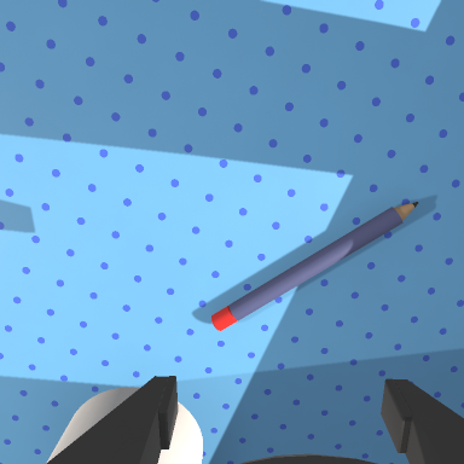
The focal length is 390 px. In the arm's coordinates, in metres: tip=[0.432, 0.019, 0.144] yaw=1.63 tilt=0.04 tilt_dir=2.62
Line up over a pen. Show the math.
Pen: pixel (312, 266)
Spot straight below the gripper: (260, 265)
Error right in the image ~ 0.028 m
Error up in the image ~ 0.003 m
Image right, in the arm's axes = (cos(yaw), sin(yaw)) = (cos(1.63), sin(1.63)) = (-0.059, 0.998)
Image up, in the arm's axes = (-sin(yaw), cos(yaw)) = (-0.998, -0.059)
Move = error right * image right + error up * image up = 0.028 * (-0.059, 0.998) + 0.003 * (-0.998, -0.059) = (-0.005, 0.028) m
New position = tip + move = (0.432, 0.019) + (-0.005, 0.028) = (0.427, 0.047) m
Length of the move = sqrt((-0.005)**2 + 0.028**2) = 0.028 m
Lined up already (within 0.02 m)? 0.028 >= 0.02, so no
